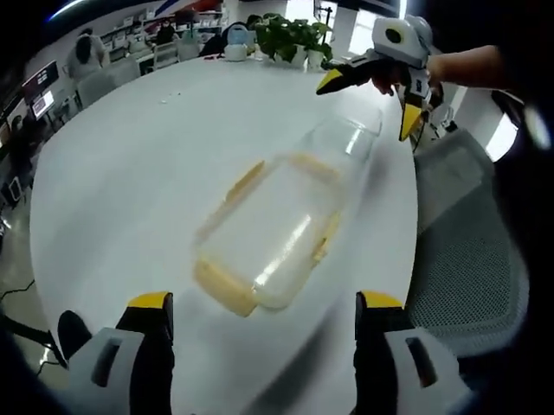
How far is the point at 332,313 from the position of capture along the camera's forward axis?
5.47 inches

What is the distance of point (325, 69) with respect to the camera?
2.230 ft

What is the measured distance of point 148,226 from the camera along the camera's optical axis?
0.166 meters

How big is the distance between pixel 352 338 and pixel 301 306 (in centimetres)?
6.1

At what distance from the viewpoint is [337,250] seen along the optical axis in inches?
6.89

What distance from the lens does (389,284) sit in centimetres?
15.6

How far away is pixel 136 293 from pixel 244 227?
13.2 cm

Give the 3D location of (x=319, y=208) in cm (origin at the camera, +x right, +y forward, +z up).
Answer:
(5.3, 20.2, 0.1)

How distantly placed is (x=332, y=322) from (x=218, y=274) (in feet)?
0.364

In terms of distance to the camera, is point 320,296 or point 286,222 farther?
point 286,222

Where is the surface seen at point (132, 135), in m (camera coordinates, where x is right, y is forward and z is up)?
(-0.278, 0.262, 0.148)

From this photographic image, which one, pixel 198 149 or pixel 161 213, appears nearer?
pixel 161 213

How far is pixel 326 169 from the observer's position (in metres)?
0.243

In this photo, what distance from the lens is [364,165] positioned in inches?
10.30

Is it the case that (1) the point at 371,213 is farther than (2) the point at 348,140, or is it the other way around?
(2) the point at 348,140

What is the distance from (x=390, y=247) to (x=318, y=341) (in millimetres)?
134

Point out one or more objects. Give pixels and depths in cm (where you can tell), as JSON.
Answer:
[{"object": "grey mesh chair", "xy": [467, 251]}, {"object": "clear plastic container", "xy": [264, 229]}, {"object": "white table", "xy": [130, 173], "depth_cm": 20.6}]

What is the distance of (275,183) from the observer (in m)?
0.216
